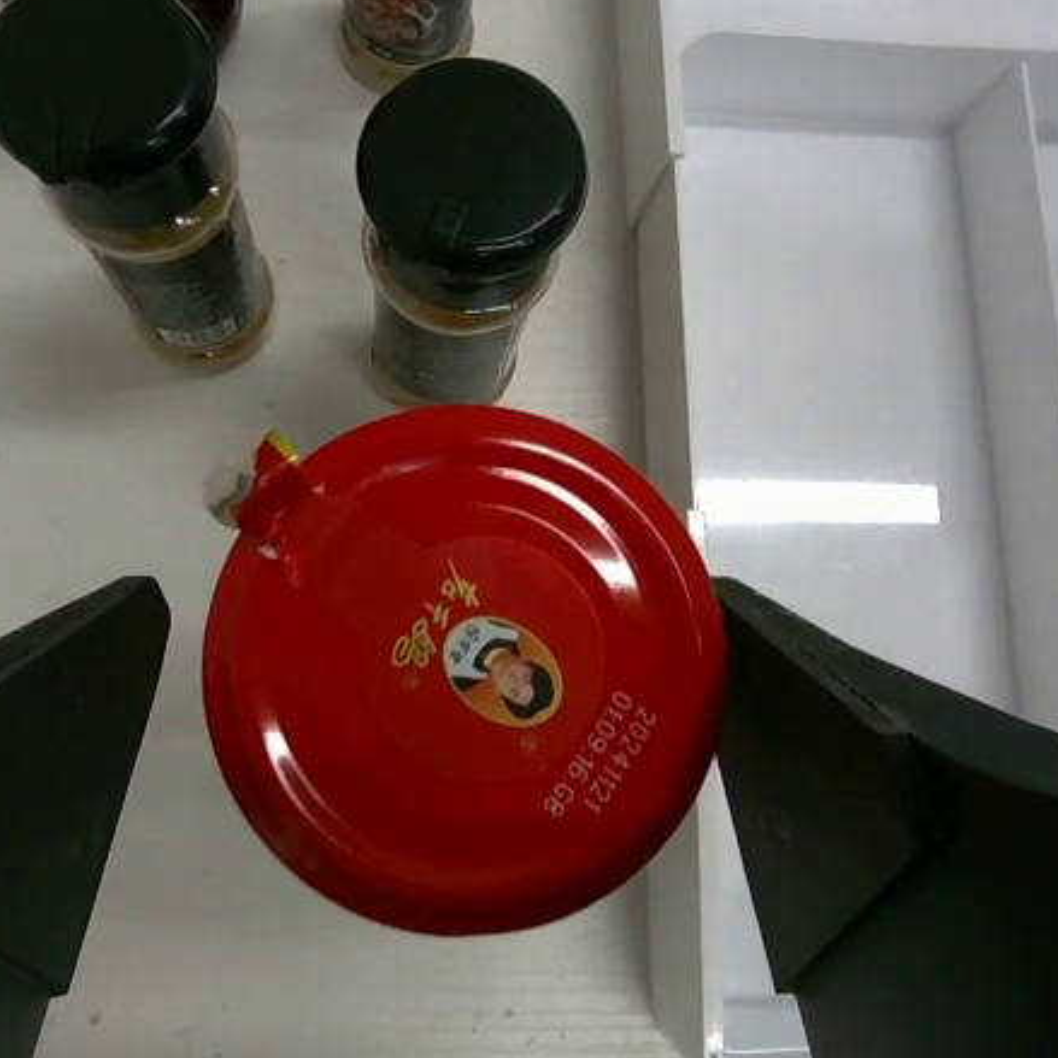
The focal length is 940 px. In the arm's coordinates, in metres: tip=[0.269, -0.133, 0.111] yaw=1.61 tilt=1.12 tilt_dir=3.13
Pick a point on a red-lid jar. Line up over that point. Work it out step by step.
Red-lid jar: at (468, 676)
Spot straight below the gripper: (424, 600)
Error right in the picture ≈ 0.002 m
Error up in the picture ≈ -0.013 m
Picture right, in the arm's axes = (cos(yaw), sin(yaw)) = (cos(1.61), sin(1.61)) = (-0.039, 0.999)
Picture up, in the arm's axes = (-sin(yaw), cos(yaw)) = (-0.999, -0.039)
Move = error right · picture right + error up · picture up = 0.002 · (-0.039, 0.999) + (-0.013) · (-0.999, -0.039) = (0.013, 0.003) m
Target = tip + move = (0.269, -0.133) + (0.013, 0.003) = (0.282, -0.130) m
Distance to move = √(0.013² + 0.003²) = 0.013 m
Lined up before moving (within 0.02 m)? 0.013 < 0.02, so yes
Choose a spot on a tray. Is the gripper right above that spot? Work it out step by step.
Tray: at (835, 85)
Spot straight below the gripper: (424, 600)
Error right in the picture ≈ 0.120 m
Error up in the picture ≈ 0.155 m
Picture right, in the arm's axes = (cos(yaw), sin(yaw)) = (cos(1.61), sin(1.61)) = (-0.039, 0.999)
Picture up, in the arm's axes = (-sin(yaw), cos(yaw)) = (-0.999, -0.039)
Move = error right · picture right + error up · picture up = 0.120 · (-0.039, 0.999) + 0.155 · (-0.999, -0.039) = (-0.160, 0.114) m
Target = tip + move = (0.269, -0.133) + (-0.160, 0.114) = (0.109, -0.019) m
Distance to move = √((-0.160)² + 0.114²) = 0.196 m
Lined up (within 0.02 m)? 0.196 ≥ 0.02, so no
